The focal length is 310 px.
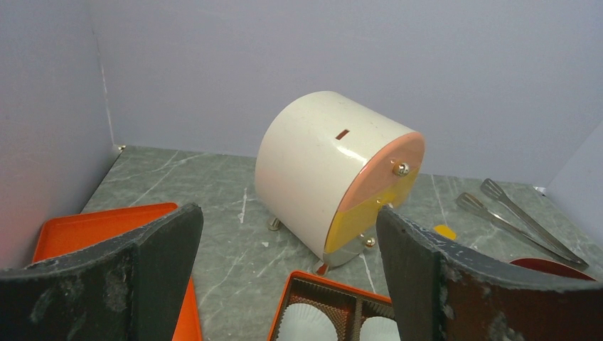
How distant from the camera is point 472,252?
0.090 metres

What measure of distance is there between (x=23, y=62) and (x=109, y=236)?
10.84 inches

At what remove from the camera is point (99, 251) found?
0.086m

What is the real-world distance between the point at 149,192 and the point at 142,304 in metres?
0.562

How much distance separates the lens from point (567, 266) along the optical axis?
0.600m

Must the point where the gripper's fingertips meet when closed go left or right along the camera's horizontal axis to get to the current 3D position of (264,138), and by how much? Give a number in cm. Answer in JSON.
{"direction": "left", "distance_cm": 4.9}

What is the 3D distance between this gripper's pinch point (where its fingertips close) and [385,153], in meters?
0.269

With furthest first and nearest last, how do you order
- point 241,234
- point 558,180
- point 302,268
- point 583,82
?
point 558,180
point 583,82
point 241,234
point 302,268

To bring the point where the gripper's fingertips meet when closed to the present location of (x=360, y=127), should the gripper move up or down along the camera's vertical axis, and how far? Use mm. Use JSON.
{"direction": "up", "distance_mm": 79}

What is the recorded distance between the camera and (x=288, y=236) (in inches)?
22.50

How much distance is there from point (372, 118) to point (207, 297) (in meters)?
0.355

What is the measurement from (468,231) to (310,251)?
376 mm

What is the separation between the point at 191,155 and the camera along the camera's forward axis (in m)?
0.719

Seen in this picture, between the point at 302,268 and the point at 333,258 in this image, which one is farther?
the point at 302,268

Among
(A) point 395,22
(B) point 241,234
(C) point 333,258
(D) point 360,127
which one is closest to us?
(D) point 360,127

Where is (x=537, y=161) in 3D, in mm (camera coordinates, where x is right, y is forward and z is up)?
(663, 848, 31)

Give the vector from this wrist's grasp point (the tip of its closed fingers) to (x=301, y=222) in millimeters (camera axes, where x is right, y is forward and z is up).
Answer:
(8, 296, -54)

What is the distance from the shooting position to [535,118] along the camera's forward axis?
76.6cm

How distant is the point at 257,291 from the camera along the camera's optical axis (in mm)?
471

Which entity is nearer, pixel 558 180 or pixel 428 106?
pixel 428 106

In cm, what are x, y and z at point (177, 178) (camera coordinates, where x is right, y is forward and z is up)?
(-26.0, 64.6, -1.3)

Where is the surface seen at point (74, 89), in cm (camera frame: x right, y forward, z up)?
(-39.5, 52.9, 14.5)

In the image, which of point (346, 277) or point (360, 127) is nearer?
point (360, 127)

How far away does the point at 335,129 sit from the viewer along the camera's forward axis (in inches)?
16.64

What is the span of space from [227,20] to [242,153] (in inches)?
11.82

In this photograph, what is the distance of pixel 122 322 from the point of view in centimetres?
8.3

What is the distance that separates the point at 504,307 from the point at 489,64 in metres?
0.770
